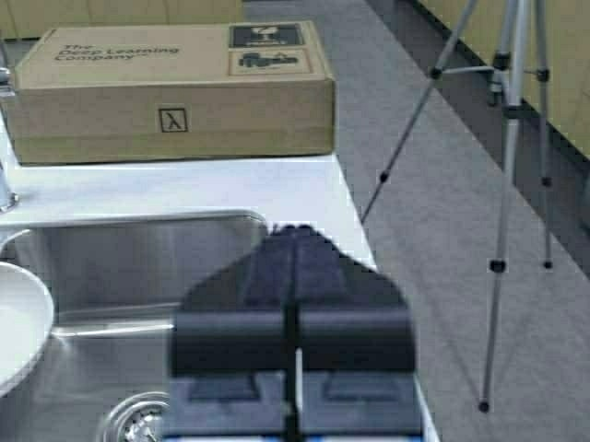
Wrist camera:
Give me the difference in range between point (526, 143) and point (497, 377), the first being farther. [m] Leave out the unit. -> 1.09
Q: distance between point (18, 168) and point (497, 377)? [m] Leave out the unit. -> 1.28
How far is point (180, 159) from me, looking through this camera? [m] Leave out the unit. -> 0.94
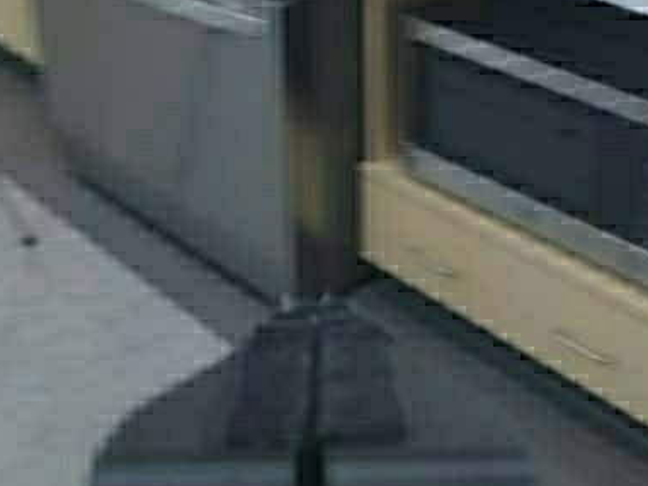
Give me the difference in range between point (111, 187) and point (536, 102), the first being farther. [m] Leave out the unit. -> 0.75
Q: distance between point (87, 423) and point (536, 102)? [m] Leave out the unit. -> 0.93
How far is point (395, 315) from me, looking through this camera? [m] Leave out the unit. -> 2.10
